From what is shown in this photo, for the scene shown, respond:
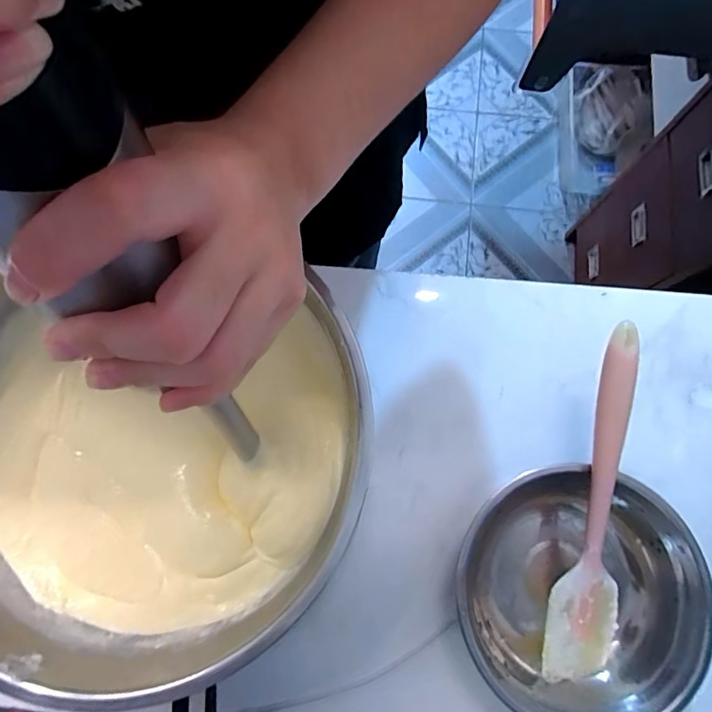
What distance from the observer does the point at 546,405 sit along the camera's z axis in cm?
41.4

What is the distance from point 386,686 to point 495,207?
1188 millimetres

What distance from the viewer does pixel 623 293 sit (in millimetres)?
431

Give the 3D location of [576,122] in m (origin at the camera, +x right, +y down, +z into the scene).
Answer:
(0.574, -0.606, 1.192)

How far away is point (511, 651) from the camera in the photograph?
35.2 cm

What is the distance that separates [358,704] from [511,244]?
1120 mm

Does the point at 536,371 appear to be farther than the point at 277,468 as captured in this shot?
Yes

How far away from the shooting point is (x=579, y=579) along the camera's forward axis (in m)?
0.345

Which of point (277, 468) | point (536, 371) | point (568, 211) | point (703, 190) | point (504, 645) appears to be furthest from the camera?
point (568, 211)

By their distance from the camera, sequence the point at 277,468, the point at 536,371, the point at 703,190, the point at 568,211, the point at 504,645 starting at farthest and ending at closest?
1. the point at 568,211
2. the point at 703,190
3. the point at 536,371
4. the point at 504,645
5. the point at 277,468

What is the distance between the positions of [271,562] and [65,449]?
178 millimetres

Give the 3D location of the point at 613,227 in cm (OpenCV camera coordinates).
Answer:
(55.2, -27.5, 98.2)

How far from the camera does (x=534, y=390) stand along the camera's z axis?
419 millimetres

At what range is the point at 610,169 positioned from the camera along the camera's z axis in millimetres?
1136

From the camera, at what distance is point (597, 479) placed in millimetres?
342

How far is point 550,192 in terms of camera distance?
125.7cm

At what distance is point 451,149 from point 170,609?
132.9 cm

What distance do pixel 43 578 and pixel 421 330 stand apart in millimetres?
354

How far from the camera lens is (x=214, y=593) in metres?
0.311

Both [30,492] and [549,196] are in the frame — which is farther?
[549,196]

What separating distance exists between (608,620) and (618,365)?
197 mm

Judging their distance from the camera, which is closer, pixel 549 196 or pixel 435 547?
pixel 435 547

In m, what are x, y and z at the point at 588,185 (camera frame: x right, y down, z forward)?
(0.602, -0.442, 1.188)
